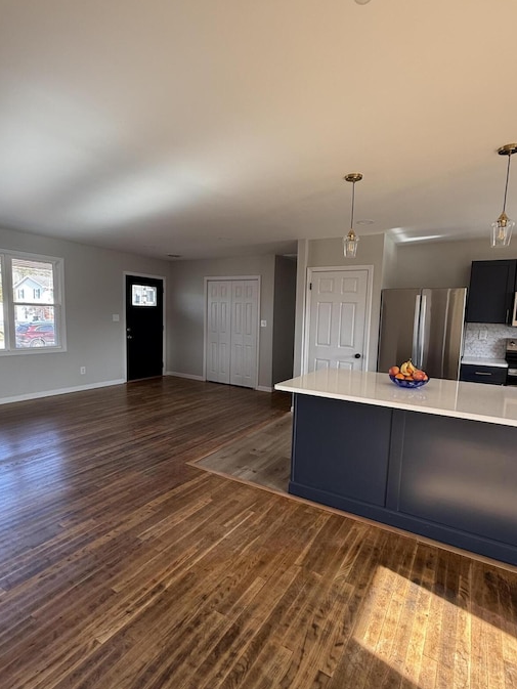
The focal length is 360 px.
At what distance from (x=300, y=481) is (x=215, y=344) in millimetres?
4686

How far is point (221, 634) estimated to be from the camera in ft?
5.10

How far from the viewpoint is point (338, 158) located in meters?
2.51

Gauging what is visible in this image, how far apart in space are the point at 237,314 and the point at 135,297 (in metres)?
2.04

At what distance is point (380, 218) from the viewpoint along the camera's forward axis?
3988 mm

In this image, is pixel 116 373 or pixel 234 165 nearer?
pixel 234 165

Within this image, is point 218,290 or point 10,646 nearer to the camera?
point 10,646

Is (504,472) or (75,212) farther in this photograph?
(75,212)

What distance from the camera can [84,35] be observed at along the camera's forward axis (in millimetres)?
1493

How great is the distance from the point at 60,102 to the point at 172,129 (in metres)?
0.59

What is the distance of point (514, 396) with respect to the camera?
2419 mm

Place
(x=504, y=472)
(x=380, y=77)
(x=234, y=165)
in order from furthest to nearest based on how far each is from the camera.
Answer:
(x=234, y=165)
(x=504, y=472)
(x=380, y=77)

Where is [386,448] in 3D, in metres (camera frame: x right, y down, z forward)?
(0.88, 0.72, 2.41)

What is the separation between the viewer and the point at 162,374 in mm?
7841

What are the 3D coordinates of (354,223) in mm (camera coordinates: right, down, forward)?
(1148, -1426, 4257)

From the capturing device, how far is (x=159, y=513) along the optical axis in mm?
2496

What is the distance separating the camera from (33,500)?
8.71ft

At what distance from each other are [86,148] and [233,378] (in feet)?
16.2

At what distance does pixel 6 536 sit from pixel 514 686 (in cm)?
270

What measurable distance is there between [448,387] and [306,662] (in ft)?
6.54

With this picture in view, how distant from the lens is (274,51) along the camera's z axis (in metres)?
1.54

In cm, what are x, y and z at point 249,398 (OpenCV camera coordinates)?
(-14, 91, 594)

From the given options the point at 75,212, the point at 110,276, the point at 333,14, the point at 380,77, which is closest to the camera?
the point at 333,14
